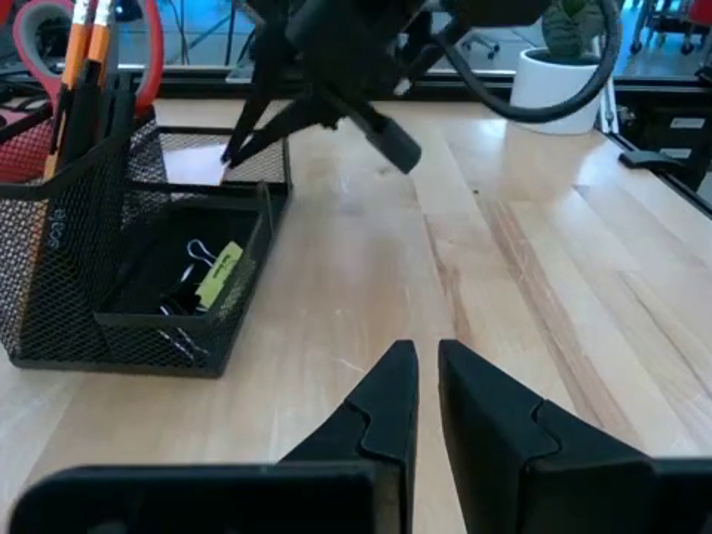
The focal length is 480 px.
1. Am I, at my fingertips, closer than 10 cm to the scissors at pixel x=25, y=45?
No
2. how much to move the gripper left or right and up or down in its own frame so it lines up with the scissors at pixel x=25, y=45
19.6 cm to the left, then 8.2 cm up
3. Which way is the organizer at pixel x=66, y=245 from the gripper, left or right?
Left
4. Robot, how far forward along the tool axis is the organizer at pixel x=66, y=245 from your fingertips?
9.0 cm
